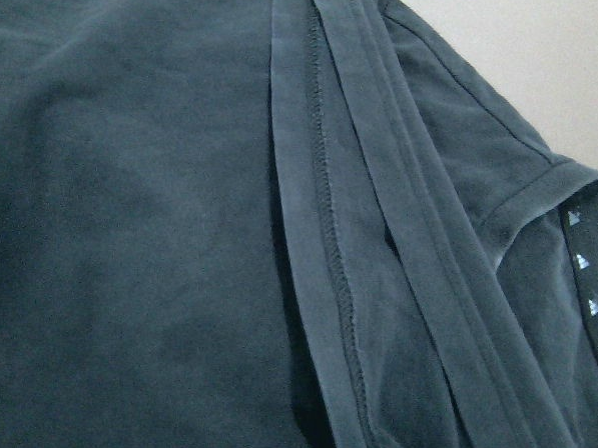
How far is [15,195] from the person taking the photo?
0.551 ft

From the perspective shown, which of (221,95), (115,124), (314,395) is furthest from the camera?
(221,95)

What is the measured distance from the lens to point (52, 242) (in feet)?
0.55

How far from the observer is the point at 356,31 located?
0.23 m

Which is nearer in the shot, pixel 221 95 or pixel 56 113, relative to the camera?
pixel 56 113

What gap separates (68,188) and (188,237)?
0.156 feet

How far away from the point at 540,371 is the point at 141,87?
0.20m

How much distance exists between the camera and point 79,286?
0.533 ft

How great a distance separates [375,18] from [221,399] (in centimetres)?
19.0

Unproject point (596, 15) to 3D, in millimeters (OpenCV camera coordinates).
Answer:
(174, -122, 269)

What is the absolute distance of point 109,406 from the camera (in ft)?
0.50

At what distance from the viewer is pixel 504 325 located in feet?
0.60

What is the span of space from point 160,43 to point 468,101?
146 mm

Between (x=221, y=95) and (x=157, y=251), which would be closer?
(x=157, y=251)

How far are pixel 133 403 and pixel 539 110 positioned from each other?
233 mm

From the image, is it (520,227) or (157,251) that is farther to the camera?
(520,227)

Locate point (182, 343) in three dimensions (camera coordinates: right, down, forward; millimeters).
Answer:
(-40, 41, 161)

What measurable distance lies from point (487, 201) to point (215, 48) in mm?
141

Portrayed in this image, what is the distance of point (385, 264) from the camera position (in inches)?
7.26

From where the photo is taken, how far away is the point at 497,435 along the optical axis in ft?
0.55

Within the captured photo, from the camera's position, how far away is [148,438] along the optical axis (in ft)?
0.49

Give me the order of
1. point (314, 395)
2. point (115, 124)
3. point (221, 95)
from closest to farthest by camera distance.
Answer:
1. point (314, 395)
2. point (115, 124)
3. point (221, 95)

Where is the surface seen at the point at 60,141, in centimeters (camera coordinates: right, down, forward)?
(-9.0, -3.1, 17.6)
